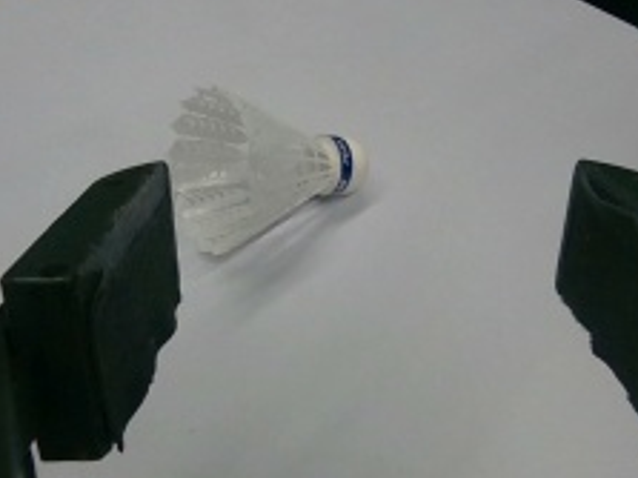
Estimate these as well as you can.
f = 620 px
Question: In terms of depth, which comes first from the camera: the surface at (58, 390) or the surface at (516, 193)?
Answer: The surface at (58, 390).

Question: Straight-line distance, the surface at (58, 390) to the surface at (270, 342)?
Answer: 6.1 inches.

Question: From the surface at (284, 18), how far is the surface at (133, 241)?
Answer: 12.7 inches.

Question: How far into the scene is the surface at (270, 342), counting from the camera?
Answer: 9.0 inches.

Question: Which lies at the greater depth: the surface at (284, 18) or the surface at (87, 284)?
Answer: The surface at (284, 18).

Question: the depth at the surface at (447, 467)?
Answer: 8.1 inches.

